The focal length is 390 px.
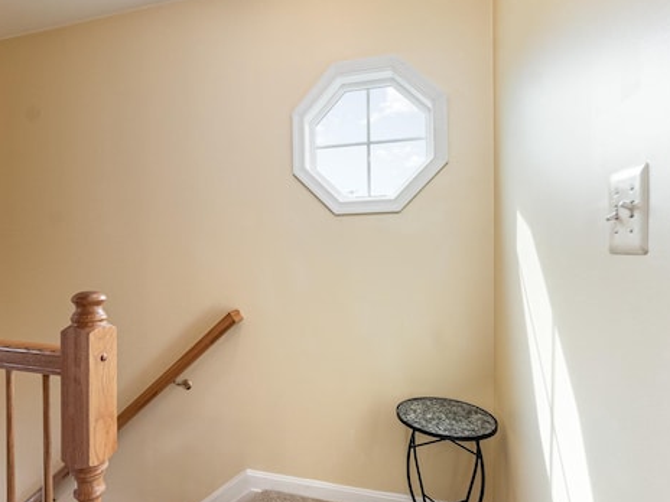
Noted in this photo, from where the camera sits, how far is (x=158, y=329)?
2.05 m

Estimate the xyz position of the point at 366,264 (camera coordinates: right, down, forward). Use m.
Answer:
(0.13, 0.06, 1.82)

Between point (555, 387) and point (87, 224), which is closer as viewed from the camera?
point (555, 387)

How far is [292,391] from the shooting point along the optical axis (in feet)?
6.13

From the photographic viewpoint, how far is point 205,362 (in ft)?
6.42

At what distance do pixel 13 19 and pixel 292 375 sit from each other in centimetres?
261

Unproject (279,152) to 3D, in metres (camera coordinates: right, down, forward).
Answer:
(-0.28, -0.49, 1.91)

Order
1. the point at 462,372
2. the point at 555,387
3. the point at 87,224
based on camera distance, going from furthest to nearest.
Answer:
the point at 87,224 → the point at 462,372 → the point at 555,387

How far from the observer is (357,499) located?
177 centimetres

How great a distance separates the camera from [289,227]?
189cm

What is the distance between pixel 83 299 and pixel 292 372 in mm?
1278

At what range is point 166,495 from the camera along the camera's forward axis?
1983 mm

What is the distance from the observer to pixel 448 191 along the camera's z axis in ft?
5.79

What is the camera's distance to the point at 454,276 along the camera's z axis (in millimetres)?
1762

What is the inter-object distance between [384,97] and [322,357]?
1259 mm

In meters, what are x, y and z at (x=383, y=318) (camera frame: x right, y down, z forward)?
(0.21, 0.31, 1.80)

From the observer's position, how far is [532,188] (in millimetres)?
1172

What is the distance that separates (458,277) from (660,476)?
4.10ft

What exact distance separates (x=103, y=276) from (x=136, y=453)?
101 cm

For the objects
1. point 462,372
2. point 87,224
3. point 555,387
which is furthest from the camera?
point 87,224

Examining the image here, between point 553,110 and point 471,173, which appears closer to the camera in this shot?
point 553,110

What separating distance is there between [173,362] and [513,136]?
6.18 feet

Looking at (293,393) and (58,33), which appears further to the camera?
(58,33)
